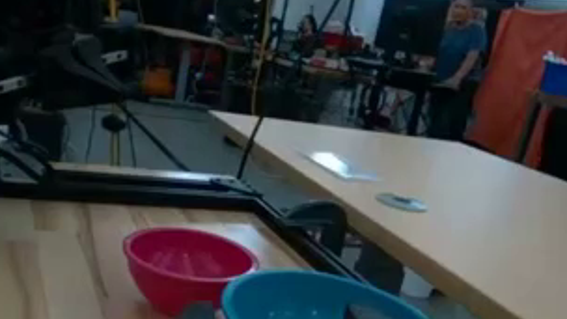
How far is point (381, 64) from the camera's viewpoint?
191.66 inches

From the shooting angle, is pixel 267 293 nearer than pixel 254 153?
Yes

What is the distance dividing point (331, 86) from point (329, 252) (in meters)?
4.534

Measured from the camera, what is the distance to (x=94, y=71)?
1.819 ft

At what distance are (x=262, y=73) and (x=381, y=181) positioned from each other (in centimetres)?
409.2

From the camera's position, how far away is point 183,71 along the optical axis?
17.995 ft

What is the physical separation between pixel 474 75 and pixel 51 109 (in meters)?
4.207

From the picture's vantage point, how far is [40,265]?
0.538m

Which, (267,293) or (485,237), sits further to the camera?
(485,237)

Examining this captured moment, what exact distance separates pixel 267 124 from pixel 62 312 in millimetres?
997

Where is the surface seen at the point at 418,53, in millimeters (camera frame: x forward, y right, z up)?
(4798, 995, 780)

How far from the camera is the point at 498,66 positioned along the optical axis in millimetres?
4340

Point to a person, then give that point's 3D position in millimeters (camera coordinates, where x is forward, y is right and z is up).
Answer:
(467,38), at (4524, 1268, 832)

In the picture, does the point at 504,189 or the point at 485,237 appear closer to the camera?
the point at 485,237

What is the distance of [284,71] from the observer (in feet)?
17.224

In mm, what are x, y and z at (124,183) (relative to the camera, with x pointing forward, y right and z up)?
(816, -218, -33)

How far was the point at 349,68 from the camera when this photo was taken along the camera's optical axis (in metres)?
5.041

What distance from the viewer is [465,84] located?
14.549ft
